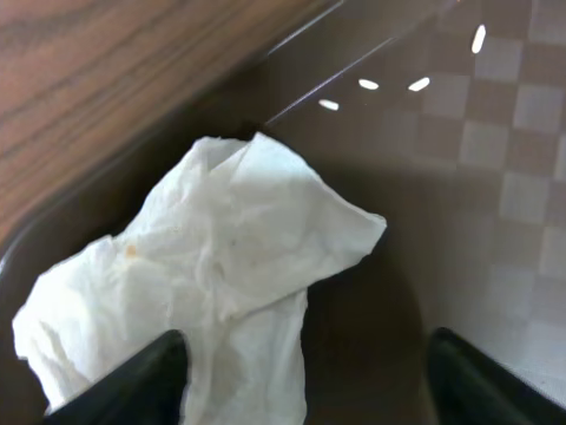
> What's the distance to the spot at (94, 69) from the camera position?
13.8 cm
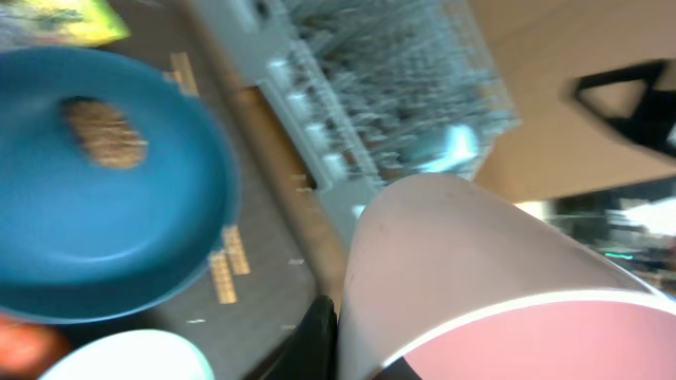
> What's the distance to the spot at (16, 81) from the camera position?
24.1 cm
